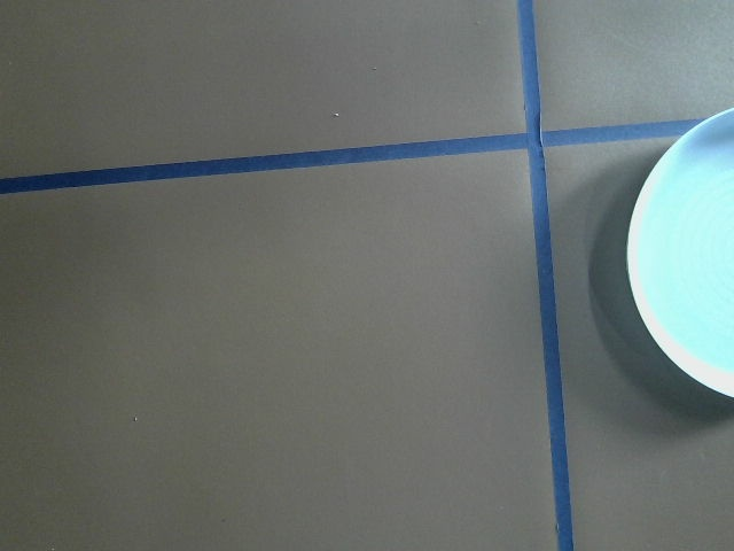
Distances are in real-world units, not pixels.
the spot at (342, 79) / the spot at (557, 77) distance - 143 mm
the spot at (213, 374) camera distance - 359 mm
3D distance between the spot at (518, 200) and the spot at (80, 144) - 294 mm
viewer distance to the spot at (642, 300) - 352 mm
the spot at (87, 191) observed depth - 361 mm
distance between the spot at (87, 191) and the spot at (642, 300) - 373 mm
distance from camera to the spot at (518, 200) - 357 mm
